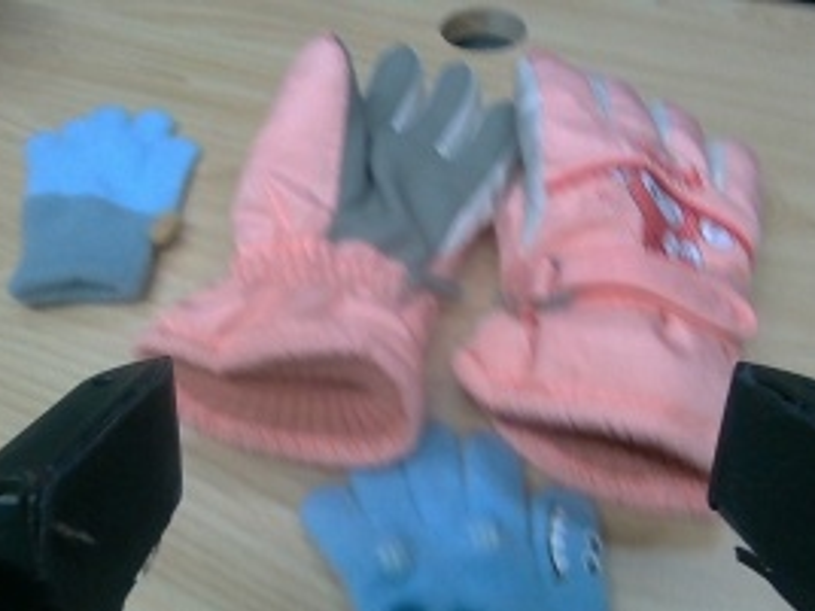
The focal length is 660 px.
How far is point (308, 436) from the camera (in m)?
0.219
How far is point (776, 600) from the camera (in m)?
0.196
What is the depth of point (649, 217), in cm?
23.0
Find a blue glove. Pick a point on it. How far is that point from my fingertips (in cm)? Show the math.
Where the fingertips would meet: at (431, 402), depth: about 11.2 cm
Blue glove: at (463, 557), depth: about 19.7 cm
Ahead = object depth - fingertip depth = 19.7 - 11.2 = 8.5 cm
Right of the fingertips: about 1.6 cm
Down from the fingertips: about 5.1 cm
Straight-line distance = sqrt(ahead^2 + right^2 + down^2) = sqrt(8.5^2 + 1.6^2 + 5.1^2) = 10.0 cm
